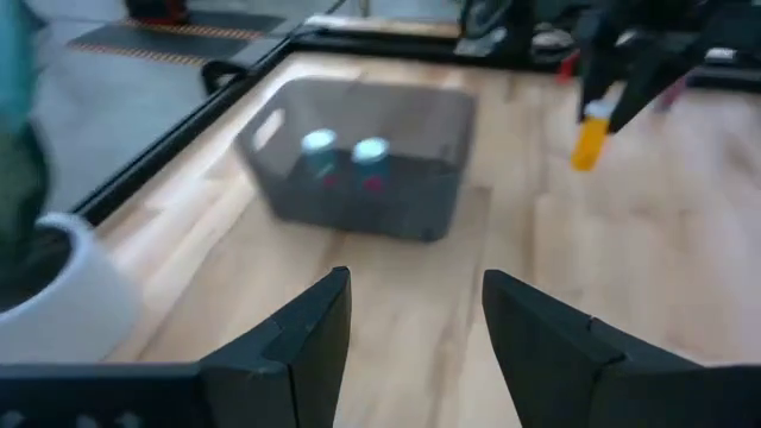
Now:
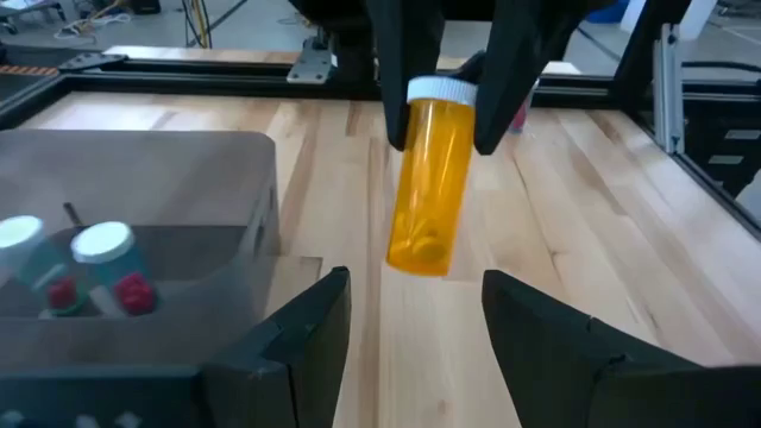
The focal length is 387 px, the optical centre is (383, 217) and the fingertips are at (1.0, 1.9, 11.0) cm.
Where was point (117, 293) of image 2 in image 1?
[364, 186]
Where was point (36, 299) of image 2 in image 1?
[314, 184]
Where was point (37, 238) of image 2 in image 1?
[330, 145]
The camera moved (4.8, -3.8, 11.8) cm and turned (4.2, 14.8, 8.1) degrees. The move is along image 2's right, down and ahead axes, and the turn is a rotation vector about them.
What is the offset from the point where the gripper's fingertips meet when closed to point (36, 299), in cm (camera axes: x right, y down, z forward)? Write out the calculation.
In image 1: (314, 184)
Lens distortion: small
Corrected for the turn = (314, 184) rotated by (-4.2, -14.8, -8.1) degrees = (202, 229)
Disparity in x = 202 - 36 = 166 px
Pixels from centre = 202 - 383 = -181 px
Depth = (focal length · move right - pixels from centre · move ahead) / disparity = (387 · 4.8 - (-181) · 11.8) / 166 = (1857.6 - (-2135.8)) / 166 = 3993.4 / 166 = 24.1 cm
Right of the camera ≈ -22.0 cm
Down from the camera ≈ 5.2 cm
From the fingertips = (right, down, depth) - fingertips = (-22.0, 5.2, 24.1) - (1.0, 1.9, 11.0) = (-23.0, 3.3, 13.1) cm
Between the fingers? no
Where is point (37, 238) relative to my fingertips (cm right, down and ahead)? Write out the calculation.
In image 1: (330, 145)
Lens distortion: small
Corrected for the turn = (330, 145) rotated by (-4.2, -14.8, -8.1) degrees = (215, 186)
Disparity in x = 215 - 37 = 178 px
Pixels from centre = 215 - 383 = -168 px
Depth = (focal length · move right - pixels from centre · move ahead) / disparity = (387 · 4.8 - (-168) · 11.8) / 178 = (1857.6 - (-1982.4)) / 178 = 3840 / 178 = 21.6 cm
Right of the camera ≈ -19.7 cm
Down from the camera ≈ 1.2 cm
From the fingertips = (right, down, depth) - fingertips = (-19.7, 1.2, 21.6) - (1.0, 1.9, 11.0) = (-20.7, -0.7, 10.6) cm
Between the fingers? no
